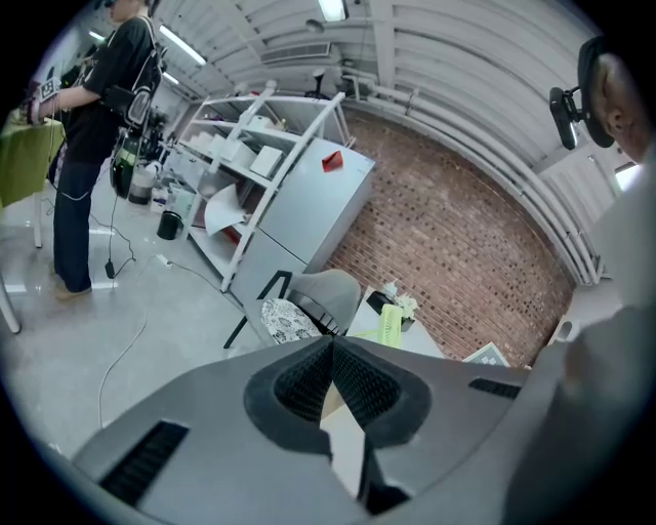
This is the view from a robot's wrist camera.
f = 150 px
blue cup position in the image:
No blue cup in this image.
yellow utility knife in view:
0.
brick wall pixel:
451,256
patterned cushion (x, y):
291,316
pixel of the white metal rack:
246,154
